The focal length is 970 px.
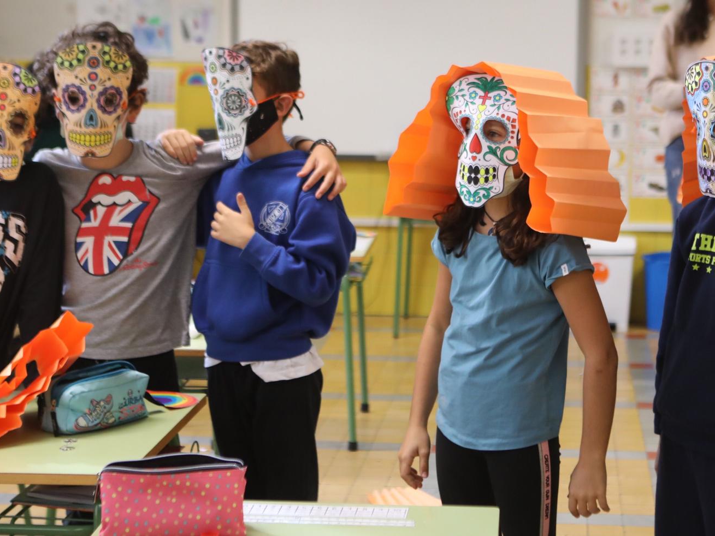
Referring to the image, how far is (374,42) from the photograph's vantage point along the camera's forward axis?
5.62 metres

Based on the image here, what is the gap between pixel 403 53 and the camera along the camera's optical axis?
220 inches

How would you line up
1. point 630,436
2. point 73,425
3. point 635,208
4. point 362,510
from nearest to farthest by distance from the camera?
point 362,510 < point 73,425 < point 630,436 < point 635,208

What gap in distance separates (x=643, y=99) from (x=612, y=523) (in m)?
3.22

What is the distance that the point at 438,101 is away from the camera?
1.87 metres

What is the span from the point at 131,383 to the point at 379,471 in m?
1.60

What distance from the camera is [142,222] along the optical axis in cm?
221

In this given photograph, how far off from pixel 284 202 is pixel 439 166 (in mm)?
379

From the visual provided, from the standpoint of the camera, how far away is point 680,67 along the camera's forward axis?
3.77m

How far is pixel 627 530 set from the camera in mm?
2826

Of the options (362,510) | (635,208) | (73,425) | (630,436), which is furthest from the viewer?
(635,208)

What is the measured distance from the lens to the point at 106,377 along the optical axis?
194 centimetres

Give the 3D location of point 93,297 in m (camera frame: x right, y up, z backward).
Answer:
(-0.59, -0.07, -2.20)

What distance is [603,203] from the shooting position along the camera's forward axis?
1674 mm

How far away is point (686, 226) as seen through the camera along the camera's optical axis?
1.76 meters

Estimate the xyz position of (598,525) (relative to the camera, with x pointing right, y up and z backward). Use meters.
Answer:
(0.73, -0.78, -2.88)

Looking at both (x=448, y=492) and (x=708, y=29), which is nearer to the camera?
(x=448, y=492)

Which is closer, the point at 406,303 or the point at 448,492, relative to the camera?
the point at 448,492

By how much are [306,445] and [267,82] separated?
0.81 m

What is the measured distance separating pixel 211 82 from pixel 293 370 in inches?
25.6

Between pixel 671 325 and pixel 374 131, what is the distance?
4043 millimetres

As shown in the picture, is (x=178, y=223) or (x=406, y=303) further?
(x=406, y=303)

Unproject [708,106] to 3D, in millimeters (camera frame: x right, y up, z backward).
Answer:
(587, 270, -1582)
